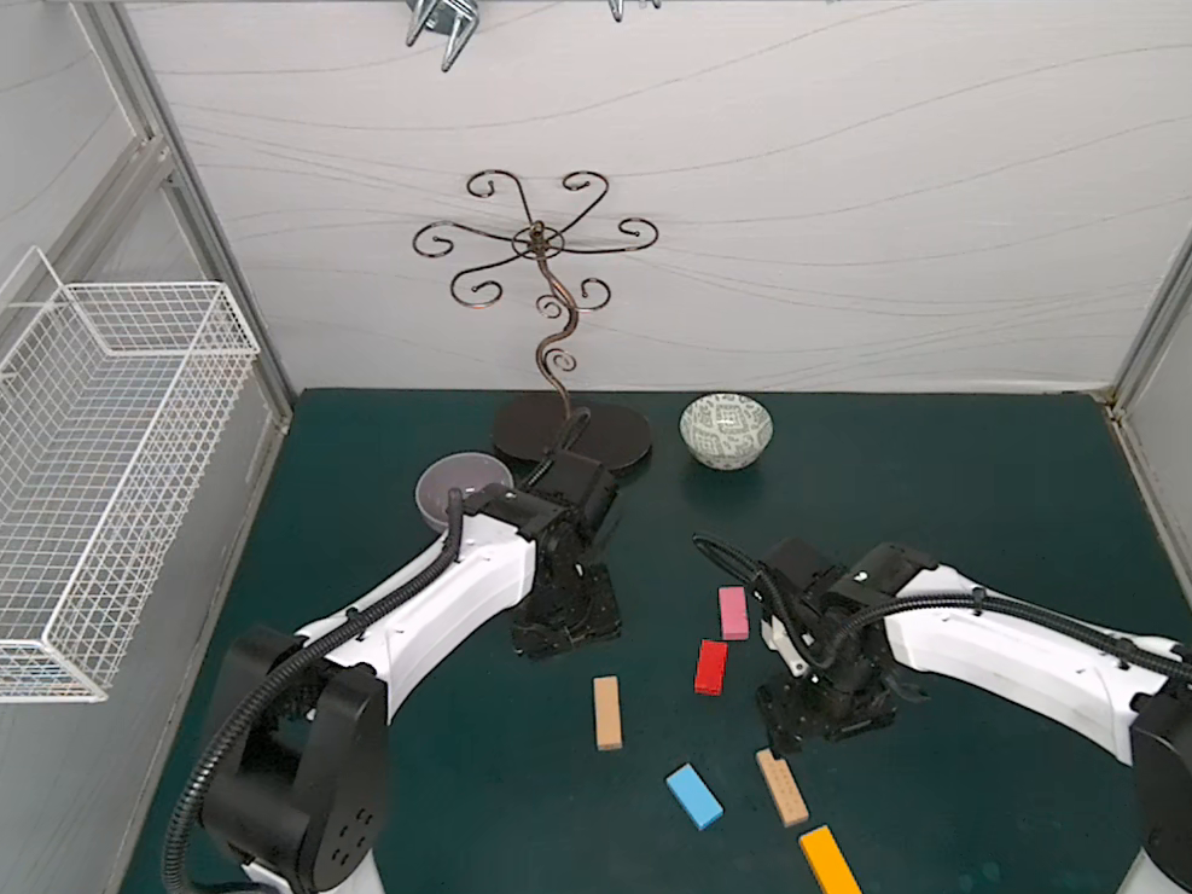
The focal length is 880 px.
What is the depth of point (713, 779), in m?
0.892
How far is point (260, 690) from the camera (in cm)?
44.4
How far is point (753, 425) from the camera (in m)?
1.172
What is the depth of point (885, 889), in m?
0.826
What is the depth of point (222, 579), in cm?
111.0
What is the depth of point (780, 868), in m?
0.840
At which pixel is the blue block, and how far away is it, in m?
(697, 799), 0.872 m
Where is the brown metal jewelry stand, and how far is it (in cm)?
(605, 435), 117.9 cm
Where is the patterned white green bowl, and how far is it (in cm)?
(724, 430), 118.9 cm
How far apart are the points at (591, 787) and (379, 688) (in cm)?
47.0
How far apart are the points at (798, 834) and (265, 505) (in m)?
0.774
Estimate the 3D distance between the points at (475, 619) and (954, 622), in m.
0.319
